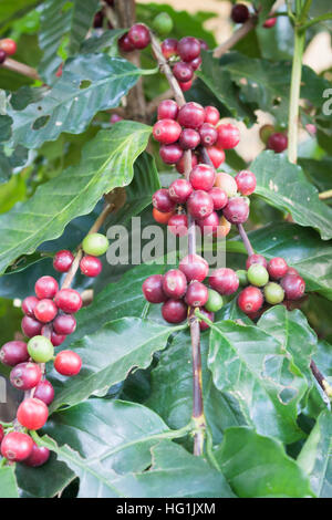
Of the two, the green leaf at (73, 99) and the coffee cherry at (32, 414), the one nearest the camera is the coffee cherry.
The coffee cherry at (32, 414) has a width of 1.5 cm.
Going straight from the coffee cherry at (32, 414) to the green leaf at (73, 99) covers 21.5 cm.
